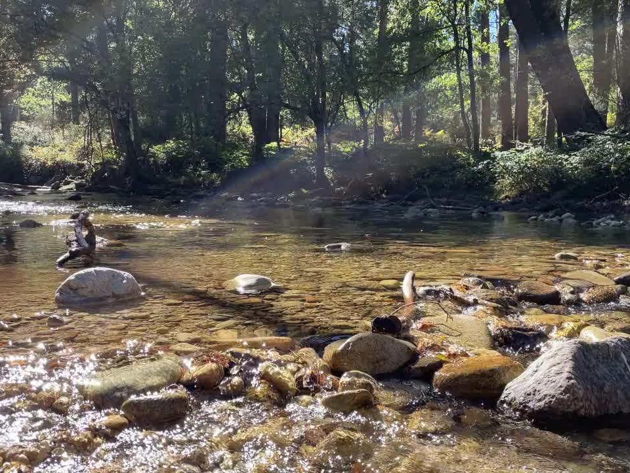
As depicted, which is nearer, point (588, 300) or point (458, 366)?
point (458, 366)

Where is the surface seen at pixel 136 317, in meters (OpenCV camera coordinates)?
(-1.68, 0.76, 5.50)

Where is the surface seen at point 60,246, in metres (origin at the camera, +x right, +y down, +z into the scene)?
(-4.67, 0.17, 10.75)

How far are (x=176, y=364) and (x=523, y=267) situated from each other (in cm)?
578

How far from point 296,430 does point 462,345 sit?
6.07 ft

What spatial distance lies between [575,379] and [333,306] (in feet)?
9.80

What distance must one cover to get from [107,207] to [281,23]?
980 centimetres

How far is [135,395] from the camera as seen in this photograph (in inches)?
140

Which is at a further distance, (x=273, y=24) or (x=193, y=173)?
(x=193, y=173)

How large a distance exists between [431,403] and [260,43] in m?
22.1

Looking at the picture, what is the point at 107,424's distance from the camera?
129 inches

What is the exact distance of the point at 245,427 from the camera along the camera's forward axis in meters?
3.30

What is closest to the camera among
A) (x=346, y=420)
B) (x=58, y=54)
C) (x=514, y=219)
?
(x=346, y=420)

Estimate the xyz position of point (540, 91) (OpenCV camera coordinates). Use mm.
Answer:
(13792, -8855, 35613)

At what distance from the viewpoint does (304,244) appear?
432 inches

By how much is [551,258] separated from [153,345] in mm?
6613

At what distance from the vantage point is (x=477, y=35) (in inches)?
947

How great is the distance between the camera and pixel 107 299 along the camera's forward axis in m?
6.13

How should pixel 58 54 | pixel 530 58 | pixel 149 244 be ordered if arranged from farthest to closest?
pixel 58 54, pixel 530 58, pixel 149 244

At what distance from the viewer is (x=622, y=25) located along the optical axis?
775 inches

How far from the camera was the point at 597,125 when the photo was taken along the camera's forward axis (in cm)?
1959

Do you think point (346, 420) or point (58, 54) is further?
point (58, 54)

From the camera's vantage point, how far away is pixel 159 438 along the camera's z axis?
3163mm
